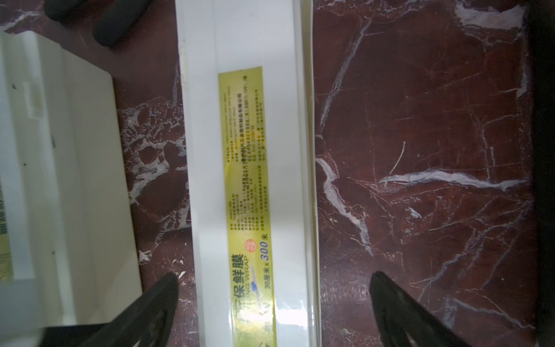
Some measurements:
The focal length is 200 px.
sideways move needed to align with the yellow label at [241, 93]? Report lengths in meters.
left: 0.022
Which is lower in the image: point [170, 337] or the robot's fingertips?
point [170, 337]
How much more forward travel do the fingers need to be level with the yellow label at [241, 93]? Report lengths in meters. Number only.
0.072
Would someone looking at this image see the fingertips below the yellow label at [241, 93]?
yes
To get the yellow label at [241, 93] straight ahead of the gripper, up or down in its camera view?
up
